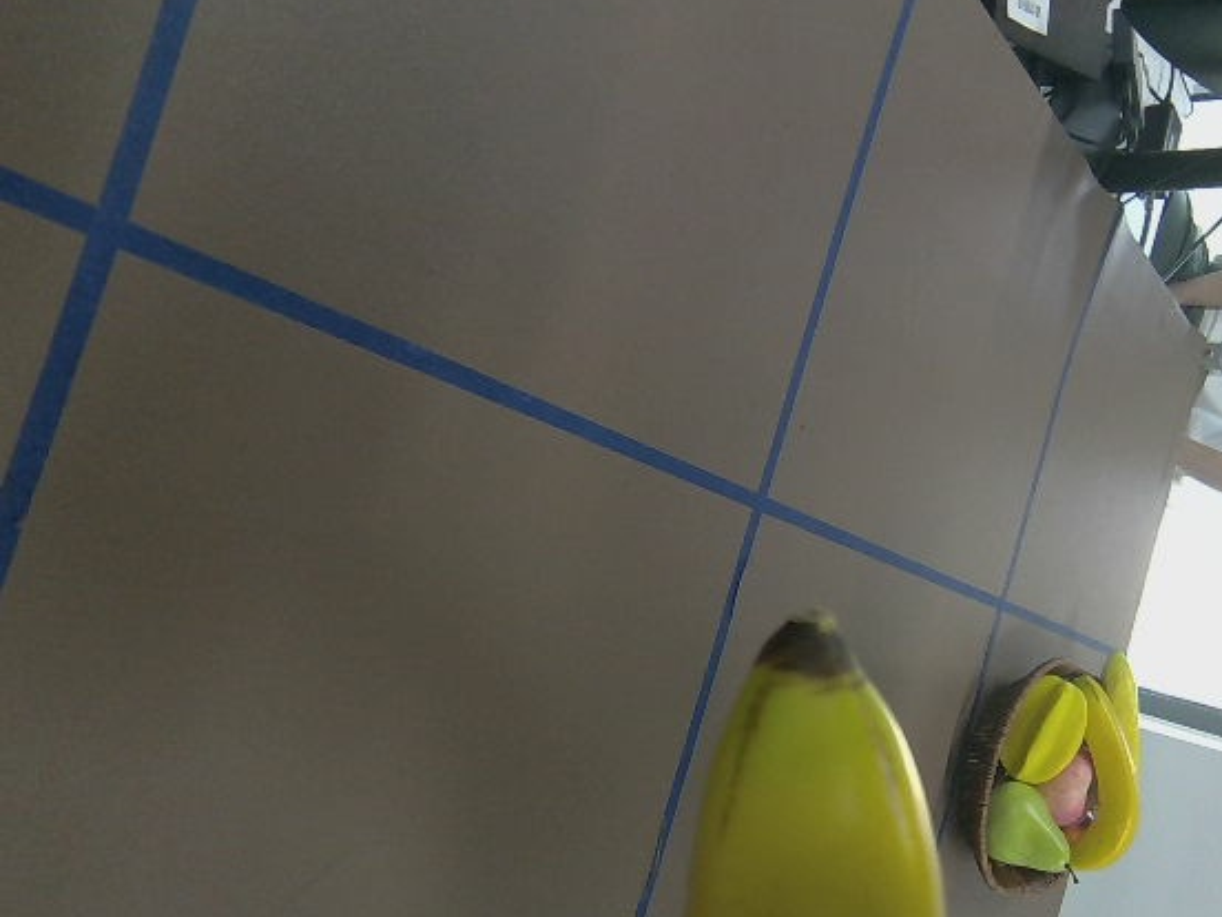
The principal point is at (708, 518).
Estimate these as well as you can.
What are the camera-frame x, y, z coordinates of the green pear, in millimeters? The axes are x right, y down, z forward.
296, 296, 958
